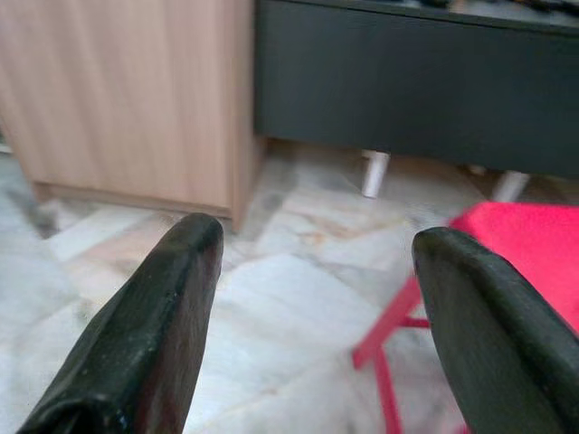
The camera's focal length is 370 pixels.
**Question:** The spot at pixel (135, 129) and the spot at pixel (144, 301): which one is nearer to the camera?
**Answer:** the spot at pixel (144, 301)

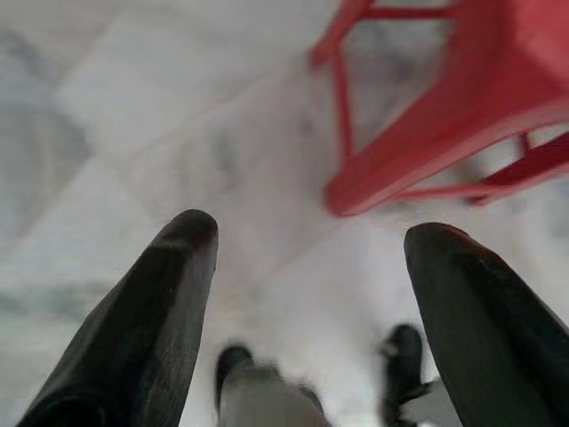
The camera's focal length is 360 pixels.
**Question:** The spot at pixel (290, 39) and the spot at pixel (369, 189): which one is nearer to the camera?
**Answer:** the spot at pixel (369, 189)

